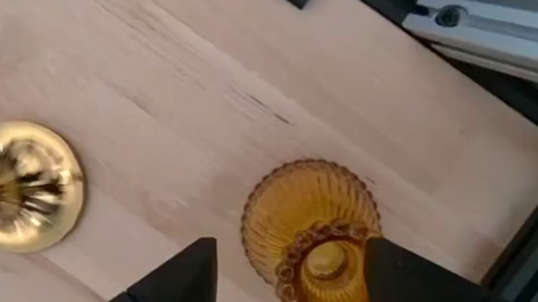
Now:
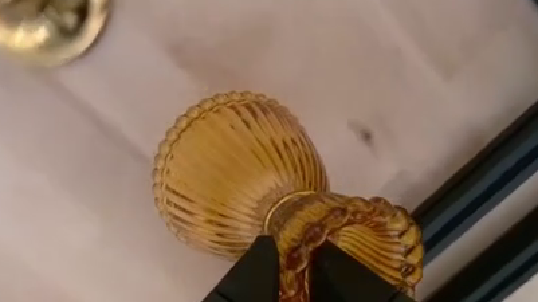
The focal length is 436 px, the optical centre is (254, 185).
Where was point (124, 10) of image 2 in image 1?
[99, 188]
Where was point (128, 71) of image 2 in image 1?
[110, 243]
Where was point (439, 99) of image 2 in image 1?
[431, 216]
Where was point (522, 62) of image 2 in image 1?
[513, 162]
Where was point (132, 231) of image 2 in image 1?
out of view
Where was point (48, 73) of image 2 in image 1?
[39, 256]
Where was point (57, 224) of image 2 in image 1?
out of view
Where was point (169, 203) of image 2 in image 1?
out of view
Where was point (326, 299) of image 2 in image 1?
on the gripper
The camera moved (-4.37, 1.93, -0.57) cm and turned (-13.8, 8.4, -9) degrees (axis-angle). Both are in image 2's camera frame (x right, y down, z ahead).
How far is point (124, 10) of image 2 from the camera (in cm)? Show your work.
In image 1: (99, 188)
Lens distortion: small
Corrected for the turn = (99, 188) rotated by (13.8, -8.4, 9) degrees = (26, 45)
Disparity in x = 26 - 124 = -98 px
Pixels from centre = 26 - 254 = -228 px
Depth = (focal length * move right - pixels from centre * move ahead) / disparity = (436 * (-4.37) - (-228) * (-0.57)) / (-98) = (-1905.32 - 129.96) / (-98) = -2035.28 / (-98) = 20.8 cm
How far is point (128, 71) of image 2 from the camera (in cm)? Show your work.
In image 1: (110, 243)
Lens distortion: small
Corrected for the turn = (110, 243) rotated by (13.8, -8.4, 9) degrees = (35, 108)
Disparity in x = 35 - 128 = -93 px
Pixels from centre = 35 - 254 = -219 px
Depth = (focal length * move right - pixels from centre * move ahead) / disparity = (436 * (-4.37) - (-219) * (-0.57)) / (-93) = (-1905.32 - 124.83) / (-93) = -2030.15 / (-93) = 21.8 cm
